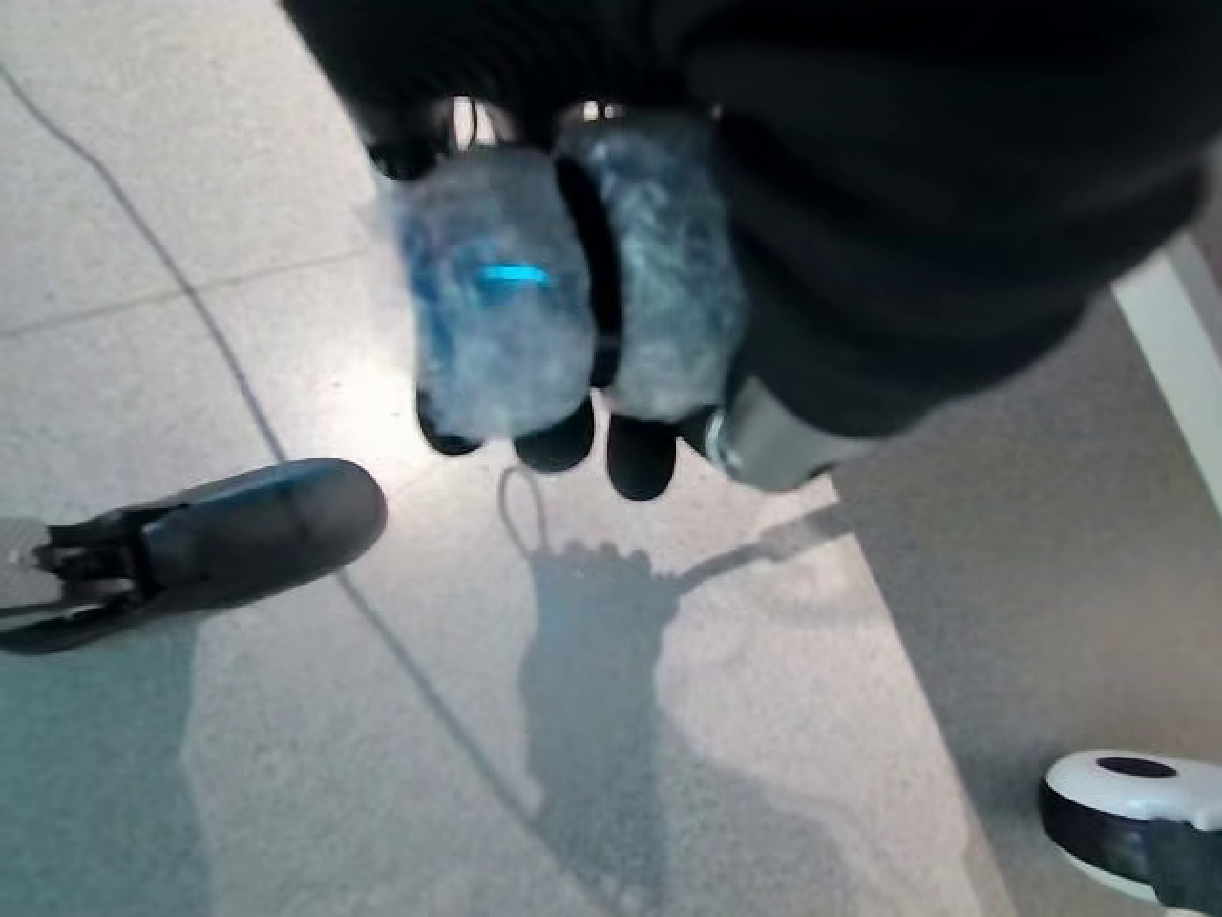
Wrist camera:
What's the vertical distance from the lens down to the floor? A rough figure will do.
15 in.
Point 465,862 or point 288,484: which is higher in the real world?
Point 288,484.
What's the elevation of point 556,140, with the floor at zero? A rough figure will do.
12 in.
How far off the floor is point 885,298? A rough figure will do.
13 in.
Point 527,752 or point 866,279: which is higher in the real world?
Point 866,279.
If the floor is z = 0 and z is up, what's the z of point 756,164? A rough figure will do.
13 in.
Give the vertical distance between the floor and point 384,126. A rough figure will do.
12 in.
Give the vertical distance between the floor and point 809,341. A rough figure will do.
12 in.
